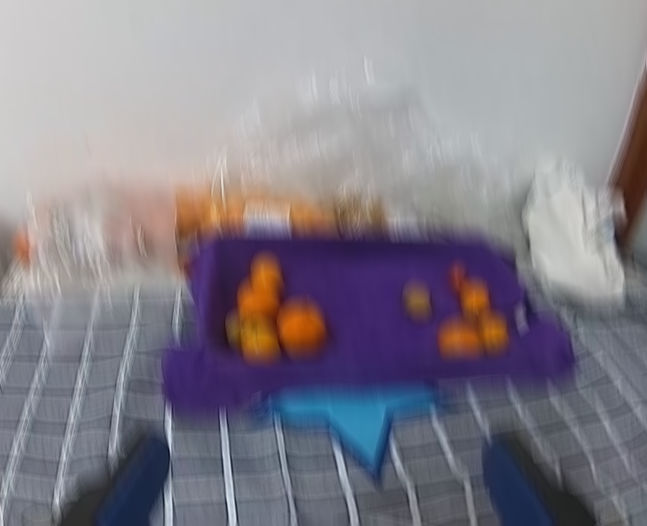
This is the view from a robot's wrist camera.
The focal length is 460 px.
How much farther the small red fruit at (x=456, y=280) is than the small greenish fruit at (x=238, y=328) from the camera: 0.107 m.
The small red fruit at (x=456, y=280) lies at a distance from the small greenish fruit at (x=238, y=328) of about 0.250 m.
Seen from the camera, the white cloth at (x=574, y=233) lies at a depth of 0.517 m.
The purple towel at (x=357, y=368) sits 0.359 m from the camera.
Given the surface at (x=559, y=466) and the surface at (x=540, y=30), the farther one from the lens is the surface at (x=540, y=30).
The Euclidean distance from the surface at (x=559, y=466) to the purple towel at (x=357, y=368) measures 0.188 m.
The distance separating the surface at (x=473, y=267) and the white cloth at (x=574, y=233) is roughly 0.141 m.
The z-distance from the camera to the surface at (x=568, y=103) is 0.637 m.
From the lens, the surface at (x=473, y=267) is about 0.540 m away.
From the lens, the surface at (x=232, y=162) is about 0.570 m away.
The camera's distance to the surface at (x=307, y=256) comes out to 0.525 m.
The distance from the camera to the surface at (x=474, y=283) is 0.527 m.
